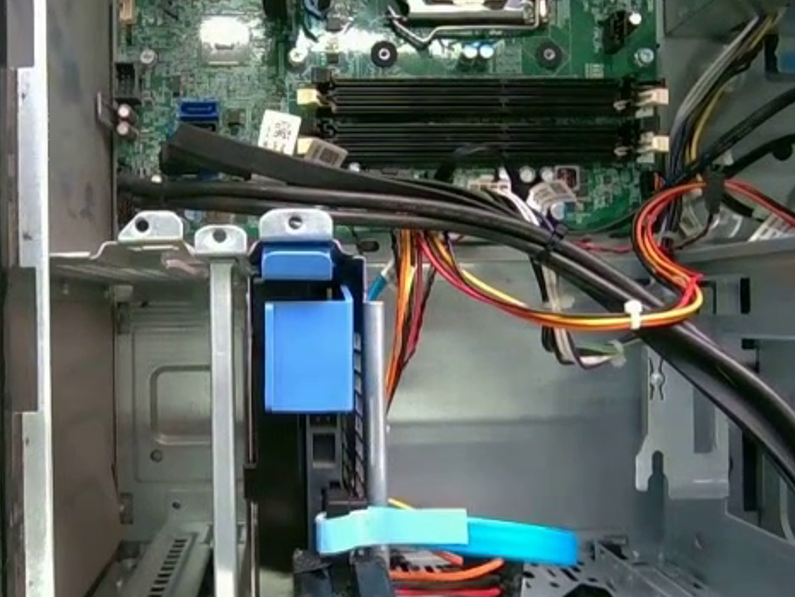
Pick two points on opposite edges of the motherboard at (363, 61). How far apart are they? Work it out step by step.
True size ≈ 24.3 cm
Opposite edges: (115, 61), (655, 61)
Size in the image = 655 - 115 = 540 px
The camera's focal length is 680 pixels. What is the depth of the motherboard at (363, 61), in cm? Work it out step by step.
Depth = focal length · true size / size in the image = 680 · 24.3 / 540 = 30.6 cm
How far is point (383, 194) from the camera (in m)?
0.236
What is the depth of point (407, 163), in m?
0.296
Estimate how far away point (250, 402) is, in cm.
16.5
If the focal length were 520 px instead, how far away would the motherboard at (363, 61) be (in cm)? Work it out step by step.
Depth = focal length · true size / size in the image = 520 · 24.3 / 540 = 23.4 cm
